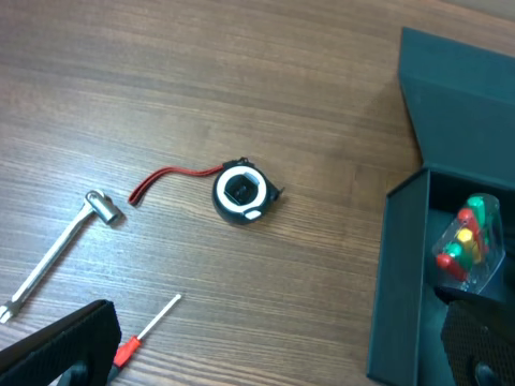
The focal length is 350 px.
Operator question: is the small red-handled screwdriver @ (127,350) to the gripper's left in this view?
Yep
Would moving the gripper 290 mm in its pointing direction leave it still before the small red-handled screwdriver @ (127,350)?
Nope
